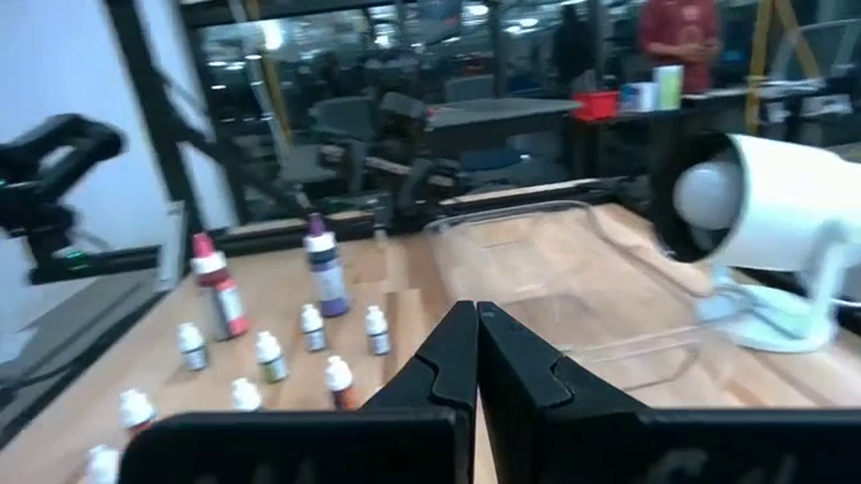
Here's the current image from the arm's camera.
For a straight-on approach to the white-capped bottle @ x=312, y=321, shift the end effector 13.5 centimetres left and 17.0 centimetres down.
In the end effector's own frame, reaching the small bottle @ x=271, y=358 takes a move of 16.1 centimetres left, 18.0 centimetres down and 23.6 centimetres forward.
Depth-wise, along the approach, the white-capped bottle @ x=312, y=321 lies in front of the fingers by 28.3 centimetres.
